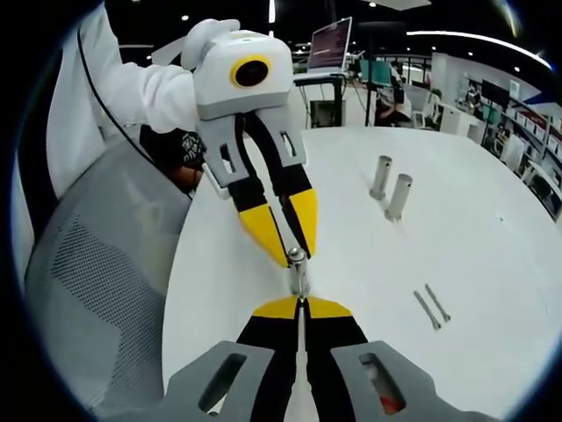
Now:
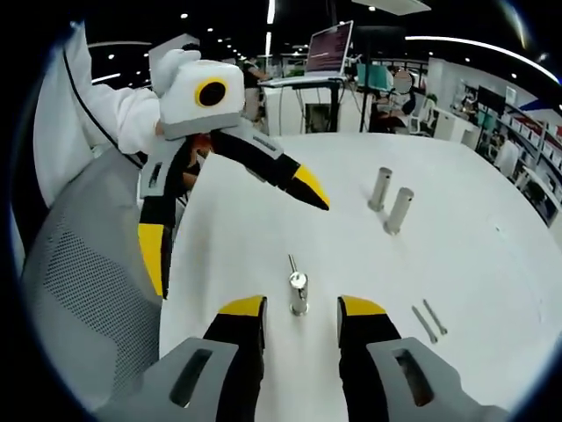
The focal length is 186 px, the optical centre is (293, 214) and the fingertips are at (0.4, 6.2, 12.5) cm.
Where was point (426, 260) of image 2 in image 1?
[427, 246]
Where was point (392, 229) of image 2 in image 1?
[393, 215]
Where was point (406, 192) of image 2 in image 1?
[404, 178]
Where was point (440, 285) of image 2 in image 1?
[441, 271]
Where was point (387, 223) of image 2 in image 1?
[388, 210]
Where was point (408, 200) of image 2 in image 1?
[407, 186]
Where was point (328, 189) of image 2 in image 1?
[331, 179]
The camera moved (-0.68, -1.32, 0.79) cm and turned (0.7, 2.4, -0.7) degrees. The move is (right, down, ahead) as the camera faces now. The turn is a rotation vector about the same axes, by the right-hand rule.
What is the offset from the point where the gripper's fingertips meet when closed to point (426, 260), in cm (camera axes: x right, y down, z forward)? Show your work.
Match in image 1: (427, 246)
Lens distortion: too large to triangulate
Estimated depth ≈ 19.1 cm
Right of the camera ≈ 17.2 cm
Down from the camera ≈ 6.0 cm
From the fingertips = (right, down, depth) − fingertips = (17.2, 6.0, 19.1) − (0.4, 6.2, 12.5) = (16.8, -0.2, 6.6) cm
Would the fingertips close on that exact spot? no
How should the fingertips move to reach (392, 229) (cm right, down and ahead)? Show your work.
Match in image 1: (393, 215)
Lens distortion: small
Corrected for the turn = (393, 215) rotated by (-0.7, -2.4, 0.7) degrees = (383, 218)
Parallax in y = 218 − 229 = -11 px
Pixels from centre = 218 − 214 = 4 px
Depth = (focal length × move down − pixels from centre × move ahead) ÷ parallax = (186 × (-1.32) − 4 × 0.79) ÷ (-11) = (-245.52 − 3.16) ÷ (-11) = -248.68 ÷ (-11) = 22.6 cm
Right of the camera ≈ 13.3 cm
Down from the camera ≈ 2.0 cm
From the fingertips = (right, down, depth) − fingertips = (13.3, 2.0, 22.6) − (0.4, 6.2, 12.5) = (12.9, -4.2, 10.1) cm
Would the fingertips close on that exact spot? no
